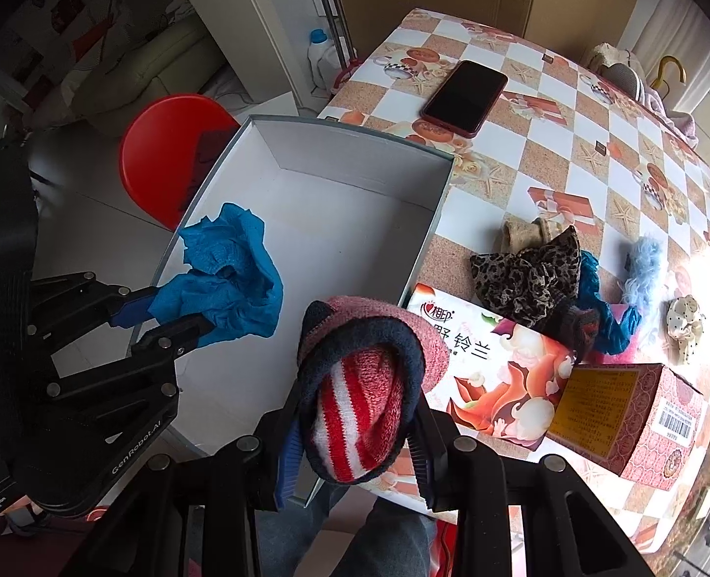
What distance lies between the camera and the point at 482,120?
316 mm

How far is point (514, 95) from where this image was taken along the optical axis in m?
0.330

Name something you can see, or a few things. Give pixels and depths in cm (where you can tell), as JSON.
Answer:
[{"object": "table", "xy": [599, 135]}, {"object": "striped knit", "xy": [364, 371], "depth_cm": 8.8}]

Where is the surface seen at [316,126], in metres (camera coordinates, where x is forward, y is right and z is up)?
(0.246, -0.035, 0.147)

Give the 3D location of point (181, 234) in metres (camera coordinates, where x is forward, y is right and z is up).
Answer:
(0.160, -0.105, 0.034)

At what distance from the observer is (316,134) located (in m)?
0.258

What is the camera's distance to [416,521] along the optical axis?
1.143 feet

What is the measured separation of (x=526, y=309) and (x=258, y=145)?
304 mm

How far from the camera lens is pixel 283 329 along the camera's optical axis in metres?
0.298

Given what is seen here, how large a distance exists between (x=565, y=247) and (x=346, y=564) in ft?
1.418

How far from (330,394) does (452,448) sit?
0.128ft

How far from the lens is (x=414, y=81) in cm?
35.5

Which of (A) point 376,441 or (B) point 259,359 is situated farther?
(B) point 259,359

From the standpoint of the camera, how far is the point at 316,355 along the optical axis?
90 millimetres

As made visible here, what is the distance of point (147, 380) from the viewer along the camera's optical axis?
0.107 metres

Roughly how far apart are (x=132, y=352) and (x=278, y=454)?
0.097 m

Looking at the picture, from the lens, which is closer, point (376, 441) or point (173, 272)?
point (376, 441)

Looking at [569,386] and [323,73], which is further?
[323,73]
